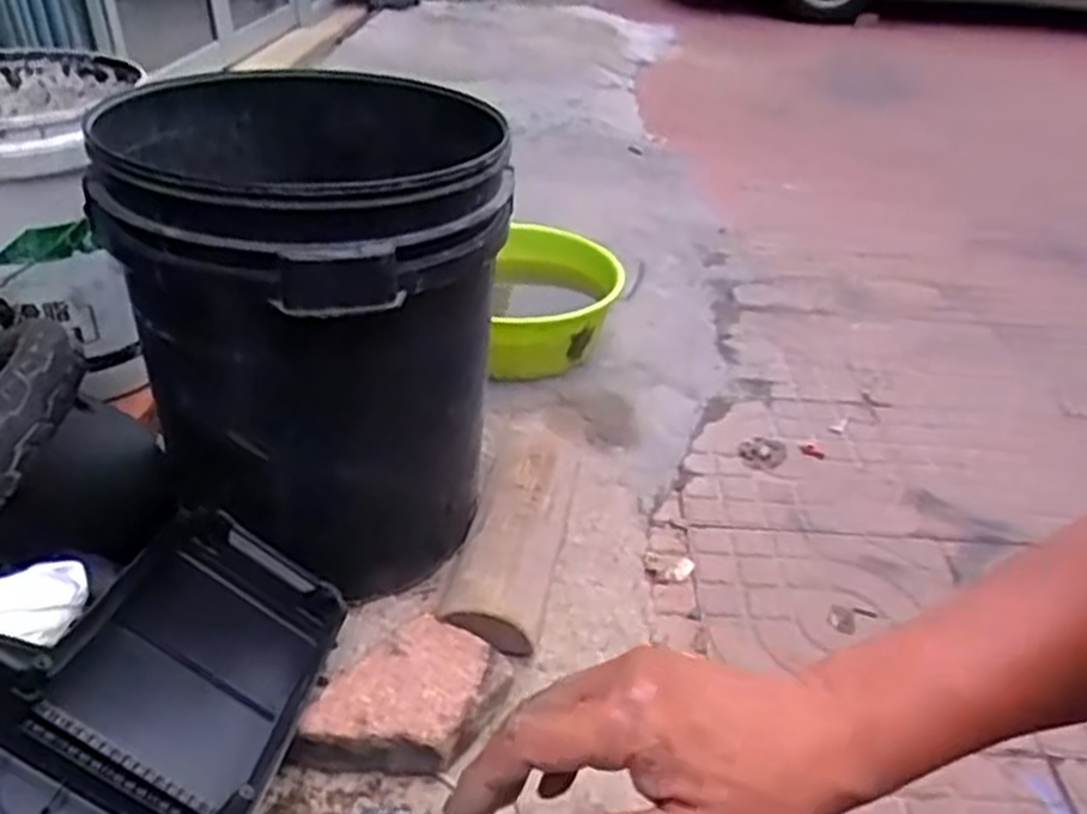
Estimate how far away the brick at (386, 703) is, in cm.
72.4
